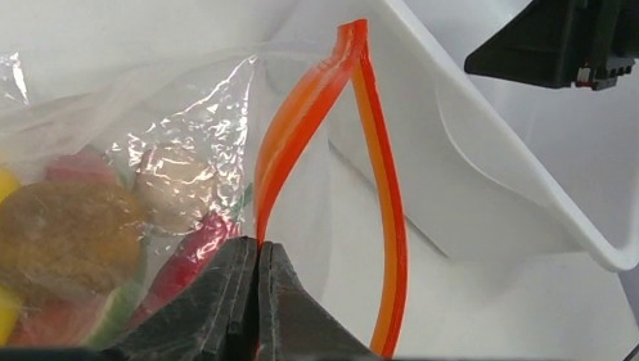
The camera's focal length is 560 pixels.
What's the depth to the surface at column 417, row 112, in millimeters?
Its depth is about 368 millimeters.

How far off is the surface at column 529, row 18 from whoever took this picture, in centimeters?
Roughly 39.5 centimeters from the viewpoint.

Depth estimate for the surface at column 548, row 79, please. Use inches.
15.6 inches, roughly.

